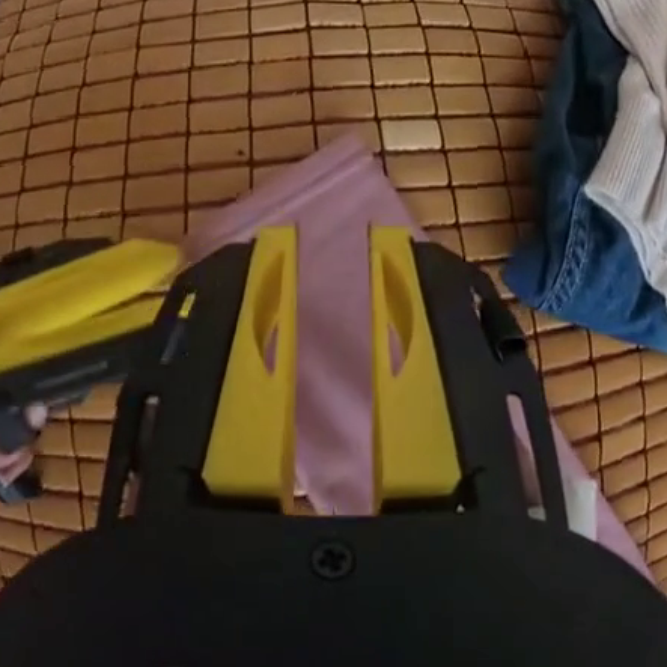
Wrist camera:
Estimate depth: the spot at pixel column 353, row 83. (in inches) 9in
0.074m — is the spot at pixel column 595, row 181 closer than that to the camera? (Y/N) N
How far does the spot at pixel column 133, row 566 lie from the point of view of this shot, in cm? 5cm
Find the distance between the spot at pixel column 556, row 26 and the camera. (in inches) 10in
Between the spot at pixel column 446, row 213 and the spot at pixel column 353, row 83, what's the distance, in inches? 4in
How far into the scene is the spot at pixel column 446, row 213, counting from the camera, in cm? 24cm
